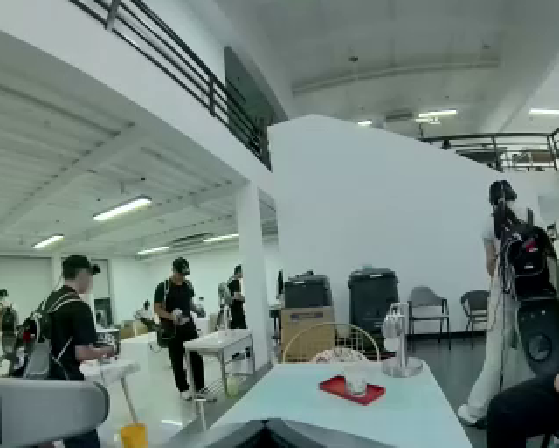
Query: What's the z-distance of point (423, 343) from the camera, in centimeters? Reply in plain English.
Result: The camera sees point (423, 343) at a depth of 289.1 centimeters.
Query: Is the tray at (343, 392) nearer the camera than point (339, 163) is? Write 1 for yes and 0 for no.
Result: 1
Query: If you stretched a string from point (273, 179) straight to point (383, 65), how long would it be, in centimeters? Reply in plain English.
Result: Measured point to point, point (273, 179) and point (383, 65) are 424.0 centimeters apart.
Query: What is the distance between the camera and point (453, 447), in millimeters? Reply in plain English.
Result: Point (453, 447) lies at roughly 346 millimeters from the camera.
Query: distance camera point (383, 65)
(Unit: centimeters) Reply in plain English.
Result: Point (383, 65) appears at a camera distance of 590.6 centimeters.
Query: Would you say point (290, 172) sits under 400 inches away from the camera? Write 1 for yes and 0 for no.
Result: 1
